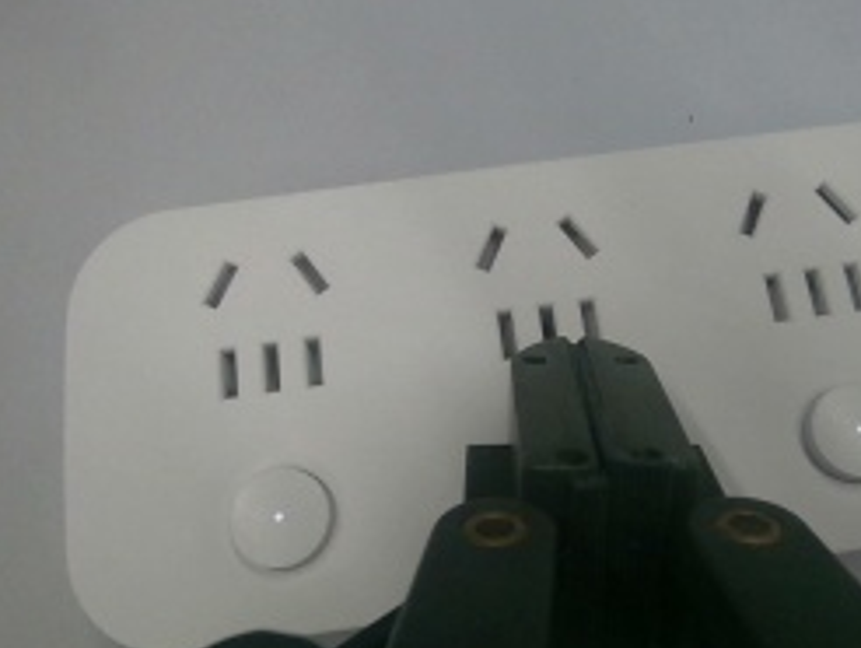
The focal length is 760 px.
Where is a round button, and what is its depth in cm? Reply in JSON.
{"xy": [281, 516], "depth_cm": 10.7}
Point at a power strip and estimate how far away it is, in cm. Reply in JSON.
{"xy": [397, 281], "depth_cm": 11.9}
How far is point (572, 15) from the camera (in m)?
0.17
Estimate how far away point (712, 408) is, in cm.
11.3
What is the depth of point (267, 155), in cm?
16.0
